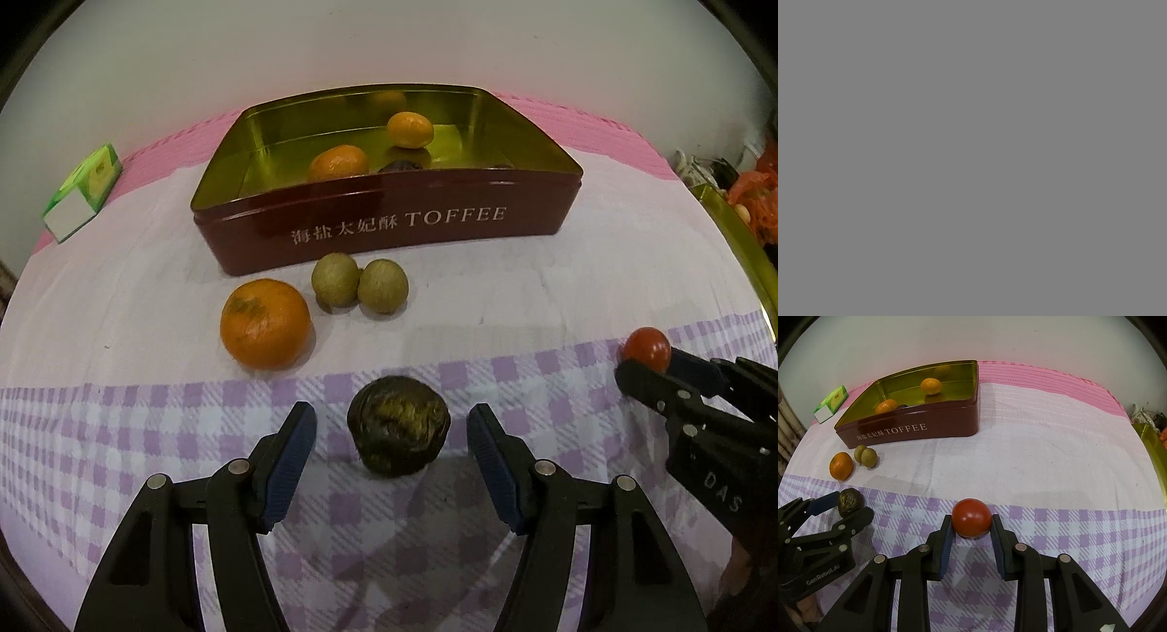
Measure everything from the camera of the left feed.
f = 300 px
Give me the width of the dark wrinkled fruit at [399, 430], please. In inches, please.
The dark wrinkled fruit at [399, 430]: about 1.4 in.
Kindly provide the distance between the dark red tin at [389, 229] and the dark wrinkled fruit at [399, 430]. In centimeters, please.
Roughly 10.6 cm.
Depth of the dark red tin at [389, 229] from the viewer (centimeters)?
Maybe 15.7 cm.
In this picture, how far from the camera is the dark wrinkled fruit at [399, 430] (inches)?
Maybe 4.0 in.
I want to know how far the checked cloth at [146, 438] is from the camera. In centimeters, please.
11.3 cm or so.
